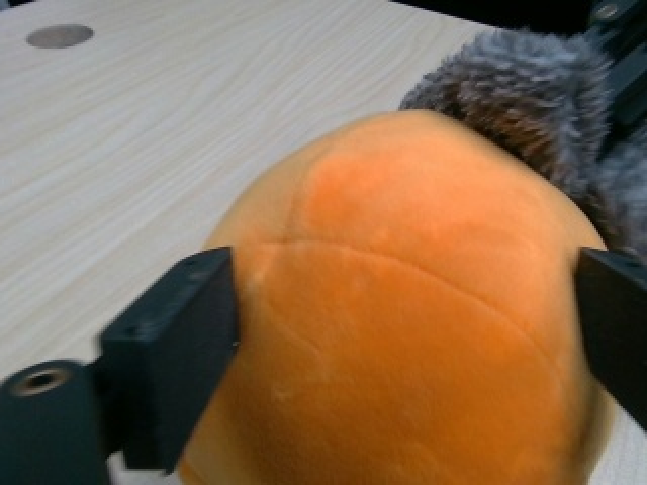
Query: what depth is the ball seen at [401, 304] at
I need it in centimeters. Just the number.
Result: 8.2
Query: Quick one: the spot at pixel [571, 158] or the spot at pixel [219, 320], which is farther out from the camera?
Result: spot at pixel [571, 158]
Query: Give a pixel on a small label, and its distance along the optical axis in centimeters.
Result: No small label in view.
